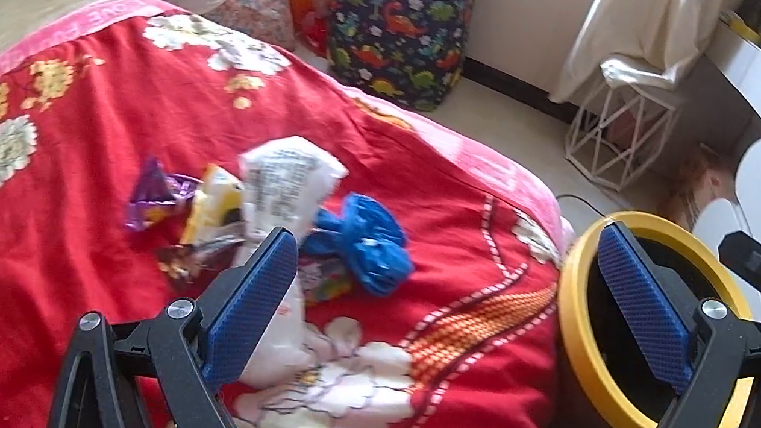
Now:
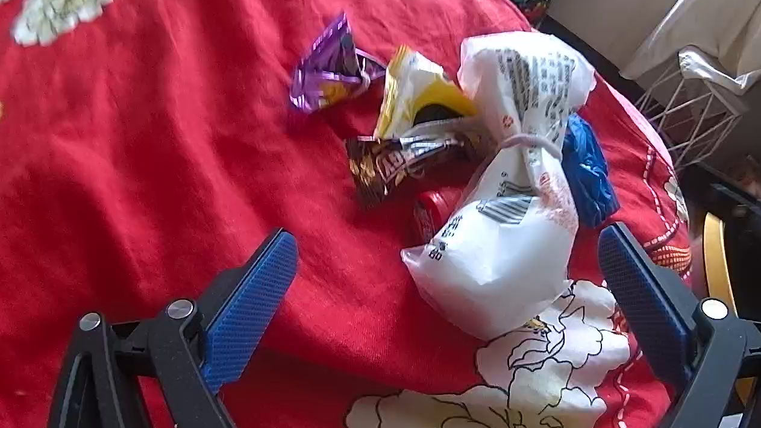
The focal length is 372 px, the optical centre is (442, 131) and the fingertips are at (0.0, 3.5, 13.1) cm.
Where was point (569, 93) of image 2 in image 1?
[305, 189]
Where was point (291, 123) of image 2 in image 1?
[134, 239]
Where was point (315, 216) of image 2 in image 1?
[145, 301]
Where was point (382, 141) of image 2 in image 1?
[185, 246]
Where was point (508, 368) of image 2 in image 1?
[260, 409]
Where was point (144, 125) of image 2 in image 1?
[53, 248]
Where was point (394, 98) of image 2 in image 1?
[201, 210]
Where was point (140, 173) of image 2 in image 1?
[54, 279]
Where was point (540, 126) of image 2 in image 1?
[266, 224]
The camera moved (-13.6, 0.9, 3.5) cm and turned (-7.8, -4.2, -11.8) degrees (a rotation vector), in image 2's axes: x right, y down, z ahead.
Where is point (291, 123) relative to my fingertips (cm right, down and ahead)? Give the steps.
Same point in image 1: (134, 239)
Lens distortion: too large to triangulate
Depth ≈ 17.0 cm
Right of the camera ≈ -7.3 cm
Down from the camera ≈ -0.4 cm
From the fingertips = (right, down, depth) - fingertips = (-7.3, -0.4, 17.0) - (0.0, 3.5, 13.1) = (-7.3, -3.9, 3.9) cm
Is that point where the fingertips would close? no
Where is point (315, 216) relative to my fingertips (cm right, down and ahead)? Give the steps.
Same point in image 1: (145, 301)
Lens distortion: too large to triangulate
Depth ≈ 14.8 cm
Right of the camera ≈ -5.4 cm
Down from the camera ≈ 3.6 cm
From the fingertips = (right, down, depth) - fingertips = (-5.4, 3.6, 14.8) - (0.0, 3.5, 13.1) = (-5.4, 0.1, 1.7) cm
Is that point where the fingertips would close? no
